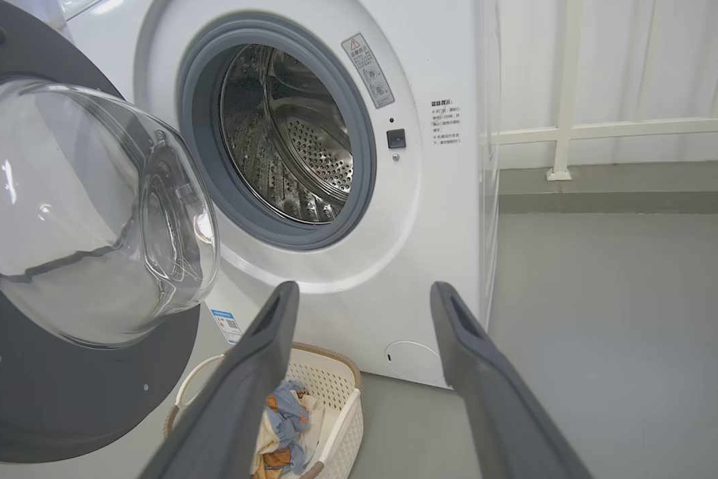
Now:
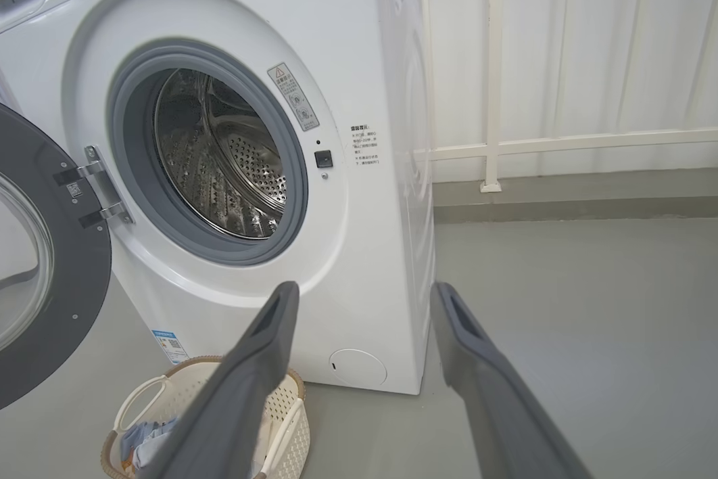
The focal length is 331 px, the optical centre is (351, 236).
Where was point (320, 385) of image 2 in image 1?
[377, 377]
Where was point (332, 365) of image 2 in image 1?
[388, 357]
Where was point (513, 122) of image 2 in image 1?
[588, 104]
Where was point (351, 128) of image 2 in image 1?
[432, 104]
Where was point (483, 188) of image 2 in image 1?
[550, 176]
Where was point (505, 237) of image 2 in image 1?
[573, 231]
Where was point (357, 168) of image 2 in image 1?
[435, 148]
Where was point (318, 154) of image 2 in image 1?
[390, 133]
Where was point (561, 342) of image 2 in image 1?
[641, 348]
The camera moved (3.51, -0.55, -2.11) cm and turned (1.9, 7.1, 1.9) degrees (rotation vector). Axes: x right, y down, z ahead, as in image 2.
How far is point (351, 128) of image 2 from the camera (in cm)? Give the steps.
Match in image 1: (432, 104)
Lens distortion: small
Corrected for the turn = (432, 104) rotated by (-1.9, -7.1, -1.9) degrees = (385, 117)
Disparity in x = 385 - 351 = 34 px
Pixels from centre = 385 - 351 = 34 px
Depth = (focal length * move right - pixels from centre * move ahead) / disparity = (331 * 3.51 - 34 * (-2.11)) / 34 = (1161.81 - (-71.74)) / 34 = 1233.55 / 34 = 36.3 cm
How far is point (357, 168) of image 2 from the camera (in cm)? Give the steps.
Match in image 1: (435, 148)
Lens distortion: small
Corrected for the turn = (435, 148) rotated by (-1.9, -7.1, -1.9) degrees = (389, 160)
Disparity in x = 389 - 357 = 32 px
Pixels from centre = 389 - 351 = 38 px
Depth = (focal length * move right - pixels from centre * move ahead) / disparity = (331 * 3.51 - 38 * (-2.11)) / 32 = (1161.81 - (-80.18)) / 32 = 1241.99 / 32 = 38.8 cm
